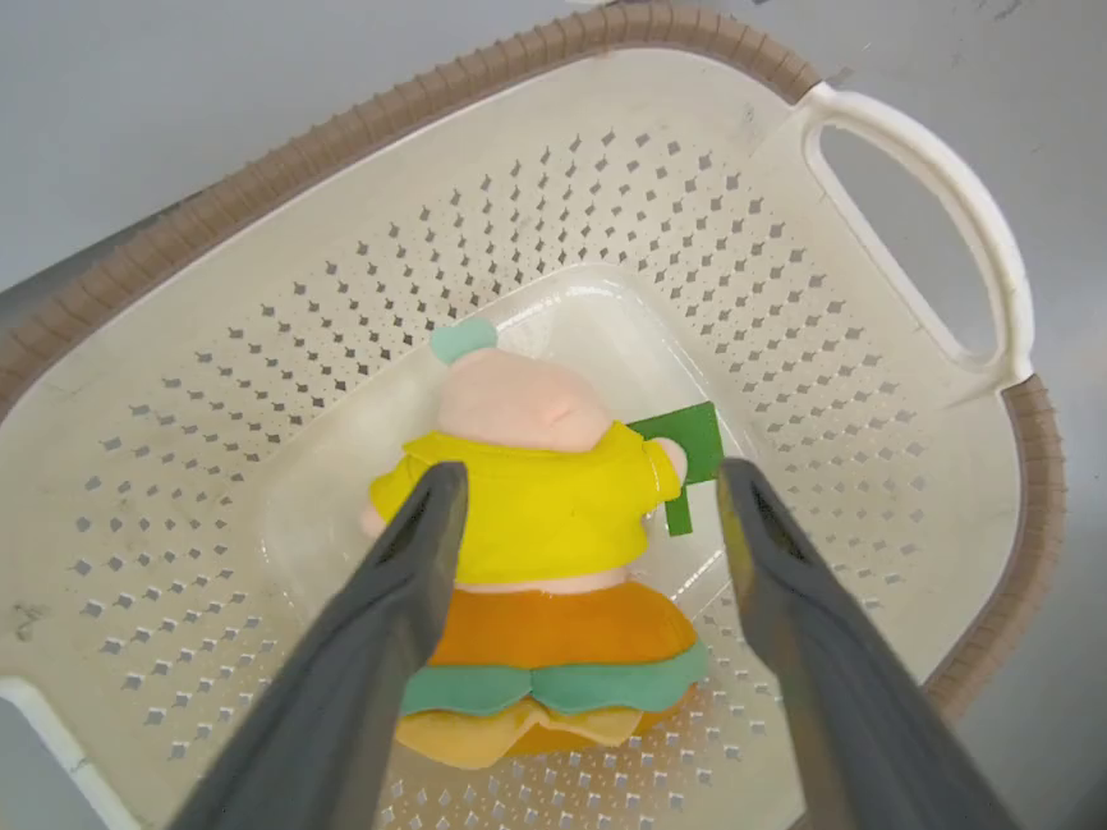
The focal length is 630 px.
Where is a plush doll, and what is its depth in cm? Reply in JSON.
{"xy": [568, 660], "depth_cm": 22.8}
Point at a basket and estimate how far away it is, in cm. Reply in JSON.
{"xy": [579, 189], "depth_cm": 27.2}
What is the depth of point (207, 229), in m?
0.174
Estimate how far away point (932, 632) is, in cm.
20.5
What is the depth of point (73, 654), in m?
0.180
